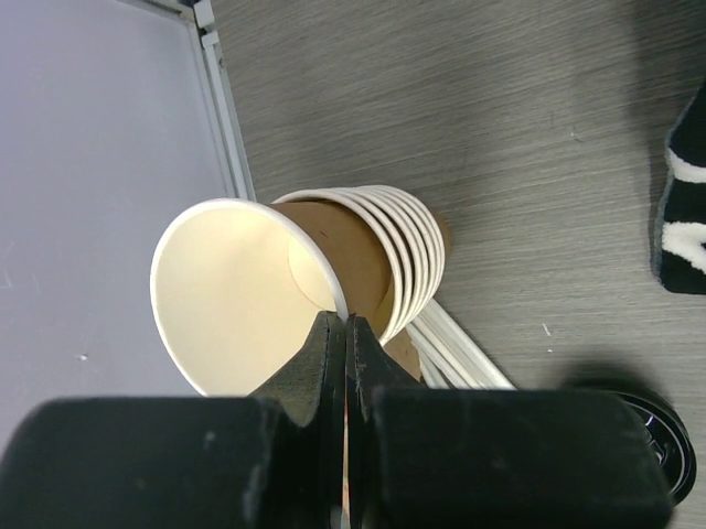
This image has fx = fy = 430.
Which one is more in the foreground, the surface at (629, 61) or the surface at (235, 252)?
surface at (235, 252)

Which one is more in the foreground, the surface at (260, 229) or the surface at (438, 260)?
surface at (260, 229)

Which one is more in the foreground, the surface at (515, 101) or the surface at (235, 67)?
surface at (515, 101)

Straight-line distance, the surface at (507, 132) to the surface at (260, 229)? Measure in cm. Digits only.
21.2

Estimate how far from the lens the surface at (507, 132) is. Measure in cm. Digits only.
31.4

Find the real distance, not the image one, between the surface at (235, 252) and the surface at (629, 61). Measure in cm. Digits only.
27.5

